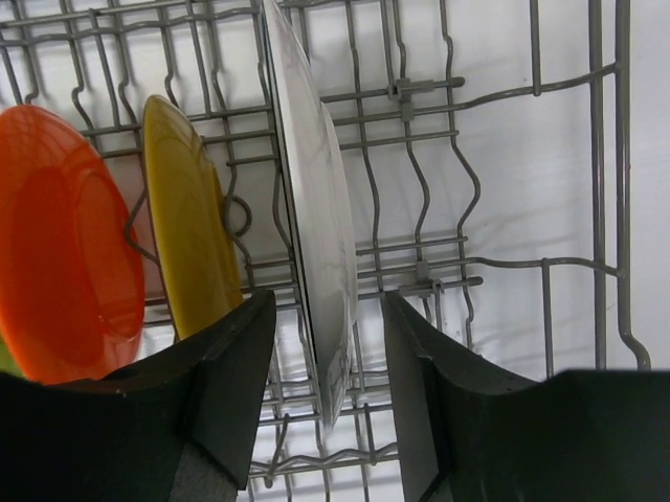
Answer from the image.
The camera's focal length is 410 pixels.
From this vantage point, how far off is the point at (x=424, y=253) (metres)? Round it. Approximately 0.28 metres.
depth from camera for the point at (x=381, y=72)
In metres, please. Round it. The camera is 0.26 metres from the point at (x=381, y=72).
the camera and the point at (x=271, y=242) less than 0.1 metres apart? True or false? false
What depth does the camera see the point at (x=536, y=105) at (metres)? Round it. Estimated at 0.27 metres.
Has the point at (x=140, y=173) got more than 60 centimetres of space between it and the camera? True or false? false
